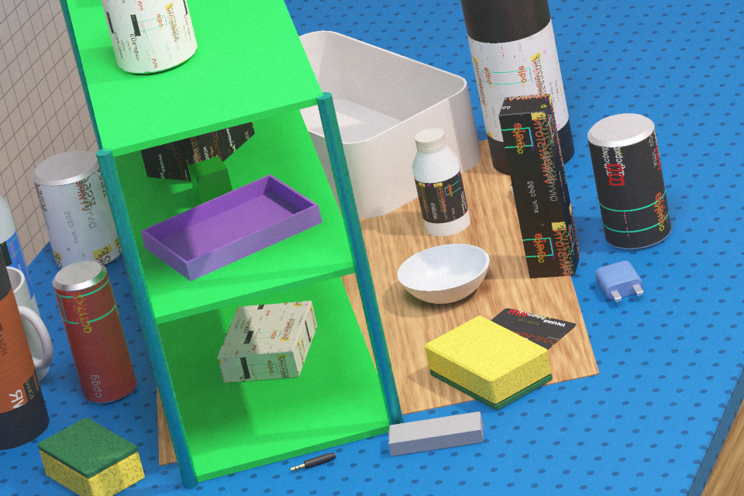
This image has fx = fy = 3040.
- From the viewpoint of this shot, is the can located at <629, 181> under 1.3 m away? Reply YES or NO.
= NO
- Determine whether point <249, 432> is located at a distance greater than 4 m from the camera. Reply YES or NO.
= NO
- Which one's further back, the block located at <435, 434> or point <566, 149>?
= point <566, 149>
